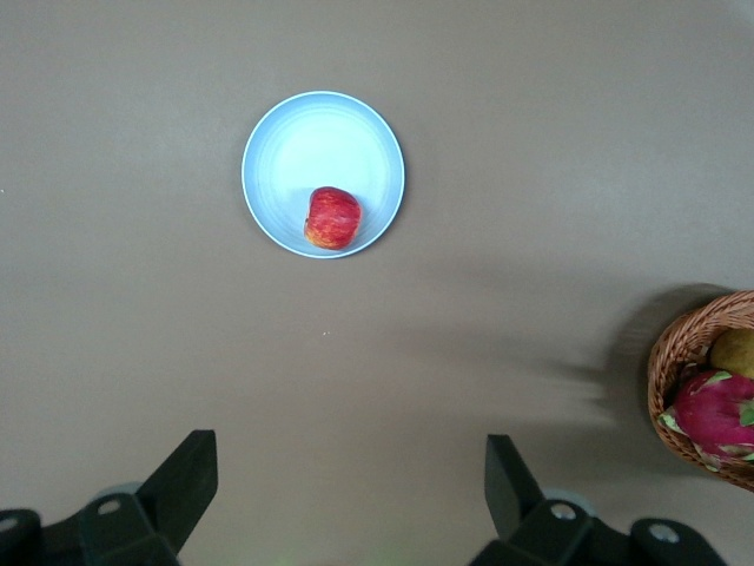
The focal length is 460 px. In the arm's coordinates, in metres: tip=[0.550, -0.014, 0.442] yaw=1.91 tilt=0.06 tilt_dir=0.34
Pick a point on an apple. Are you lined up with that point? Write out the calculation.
Apple: at (333, 218)
Going straight down, the gripper lands at: (373, 286)
Gap right in the picture ~ -0.041 m
Gap up in the picture ~ 0.090 m
Picture right, in the arm's axes = (cos(yaw), sin(yaw)) = (cos(1.91), sin(1.91)) = (-0.333, 0.943)
Picture up, in the arm's axes = (-sin(yaw), cos(yaw)) = (-0.943, -0.333)
Move = gap right * picture right + gap up * picture up = -0.041 * (-0.333, 0.943) + 0.090 * (-0.943, -0.333) = (-0.071, -0.069) m
New position = tip + move = (0.550, -0.014) + (-0.071, -0.069) = (0.479, -0.083) m
Length of the move = sqrt((-0.071)**2 + (-0.069)**2) = 0.099 m
Lined up (within 0.02 m)? 0.099 >= 0.02, so no
